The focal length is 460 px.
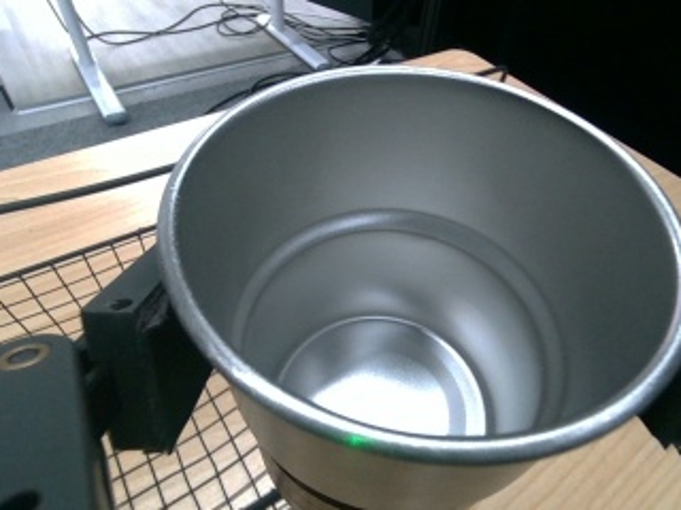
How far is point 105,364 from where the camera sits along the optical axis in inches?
2.84

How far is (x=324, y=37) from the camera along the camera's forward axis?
1.916 m

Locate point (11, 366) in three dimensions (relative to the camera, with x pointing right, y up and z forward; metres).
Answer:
(-0.045, -0.015, 0.066)

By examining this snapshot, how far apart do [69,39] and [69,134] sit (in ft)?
1.927

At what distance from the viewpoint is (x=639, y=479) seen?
24.0 centimetres

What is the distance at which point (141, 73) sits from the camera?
166.5 cm

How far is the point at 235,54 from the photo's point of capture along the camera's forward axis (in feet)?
5.879

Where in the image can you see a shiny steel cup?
(422, 264)

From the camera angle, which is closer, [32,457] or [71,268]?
[32,457]

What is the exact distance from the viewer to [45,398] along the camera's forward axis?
0.060m

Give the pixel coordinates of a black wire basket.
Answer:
(7, 296)

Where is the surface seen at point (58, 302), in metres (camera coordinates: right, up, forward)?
(-0.176, -0.030, 0.301)

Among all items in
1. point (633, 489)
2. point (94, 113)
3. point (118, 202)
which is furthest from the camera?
point (94, 113)

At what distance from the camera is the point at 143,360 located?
0.236 ft

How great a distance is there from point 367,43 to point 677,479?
1923 mm

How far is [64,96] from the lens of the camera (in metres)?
1.558

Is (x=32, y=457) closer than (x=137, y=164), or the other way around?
(x=32, y=457)

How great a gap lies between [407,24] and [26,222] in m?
1.676

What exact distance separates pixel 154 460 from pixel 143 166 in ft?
0.805
